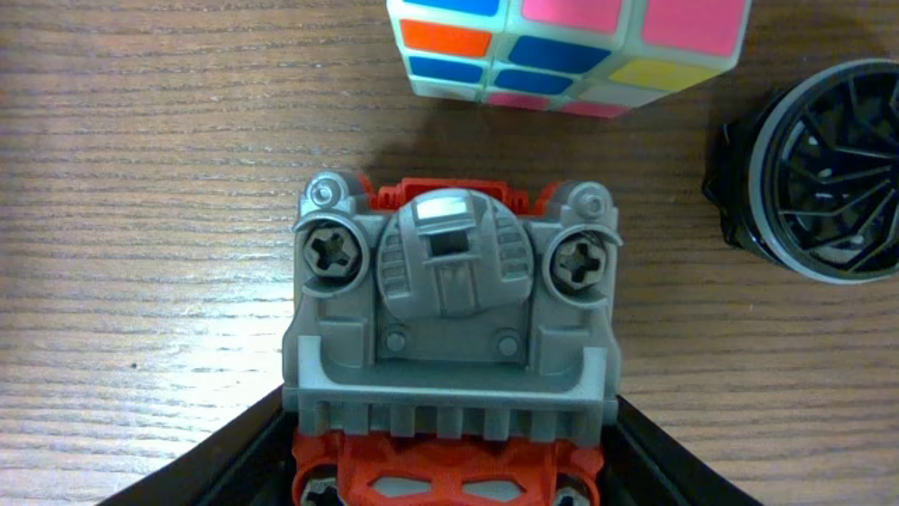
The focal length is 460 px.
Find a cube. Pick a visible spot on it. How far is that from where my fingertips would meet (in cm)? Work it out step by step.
Where the fingertips would meet: pixel (444, 418), depth ≈ 9.5 cm
Cube: pixel (576, 56), depth ≈ 7.7 cm
Forward = object depth - fingertip depth = 7.7 - 9.5 = -1.8 cm
Right of the fingertips ≈ 2.2 cm
Down from the fingertips ≈ -6.8 cm
Distance = √(forward² + right² + down²) = √((-1.8)² + 2.2² + (-6.8)²) = 7.4 cm
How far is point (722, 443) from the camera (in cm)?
13.6
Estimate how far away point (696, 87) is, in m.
0.124
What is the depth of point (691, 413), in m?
0.135
